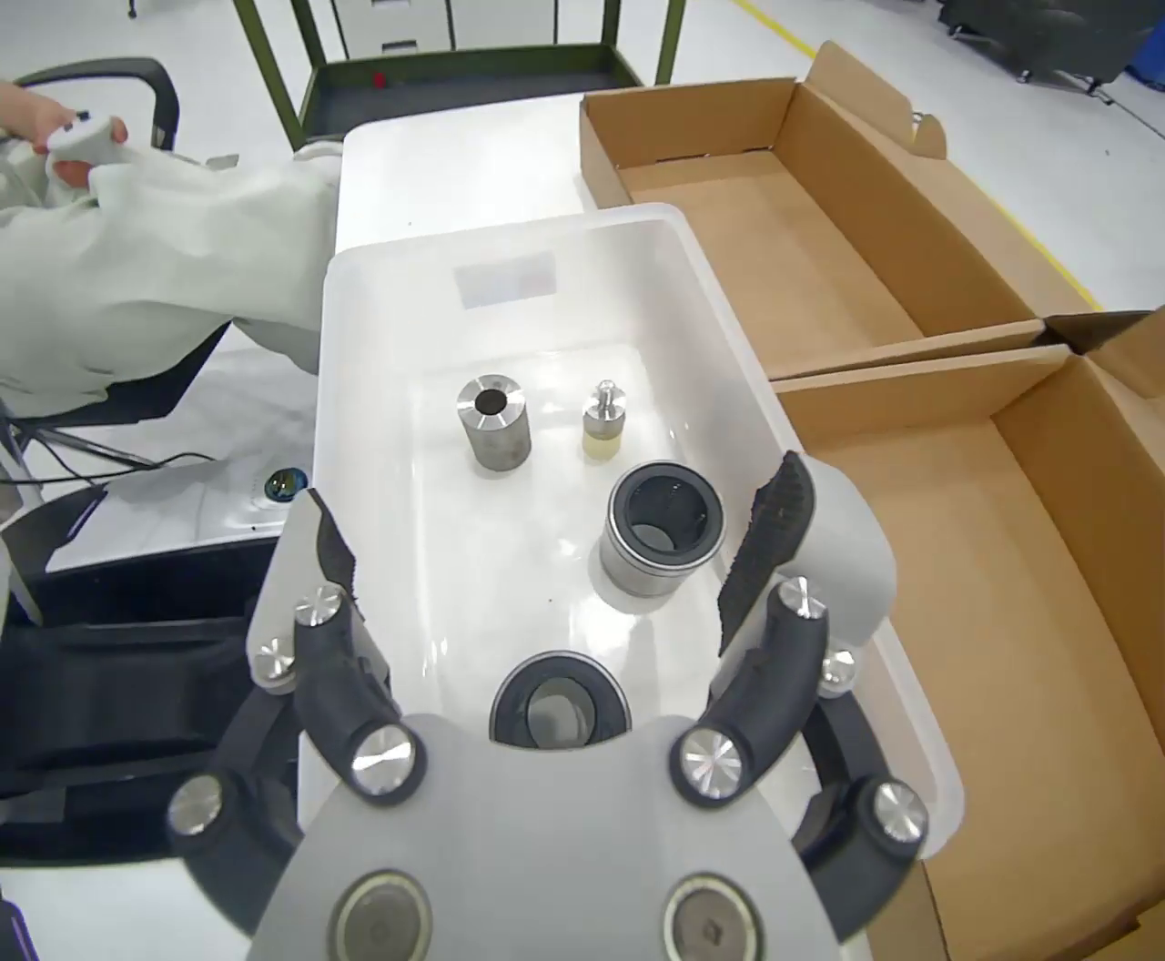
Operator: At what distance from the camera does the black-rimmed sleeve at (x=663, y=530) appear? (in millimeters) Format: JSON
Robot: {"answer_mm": 249}
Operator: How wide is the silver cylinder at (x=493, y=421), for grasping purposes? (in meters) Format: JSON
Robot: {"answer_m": 0.034}
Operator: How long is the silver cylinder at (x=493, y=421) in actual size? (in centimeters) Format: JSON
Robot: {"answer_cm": 5.8}
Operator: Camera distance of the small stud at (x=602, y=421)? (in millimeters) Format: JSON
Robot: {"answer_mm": 240}
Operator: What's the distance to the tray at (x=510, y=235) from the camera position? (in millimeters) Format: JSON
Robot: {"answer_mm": 233}
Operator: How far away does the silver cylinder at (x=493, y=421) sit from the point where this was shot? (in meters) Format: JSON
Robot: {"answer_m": 0.233}
